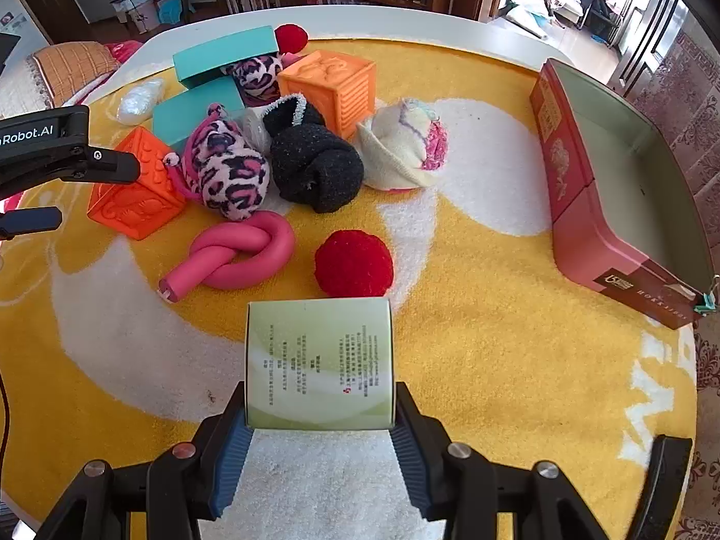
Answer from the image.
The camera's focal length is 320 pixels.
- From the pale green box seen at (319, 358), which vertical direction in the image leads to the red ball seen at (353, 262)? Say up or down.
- Up.
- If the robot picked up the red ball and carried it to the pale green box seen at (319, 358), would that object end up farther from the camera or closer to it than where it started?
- Closer.
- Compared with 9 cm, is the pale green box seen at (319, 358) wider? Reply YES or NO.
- NO.
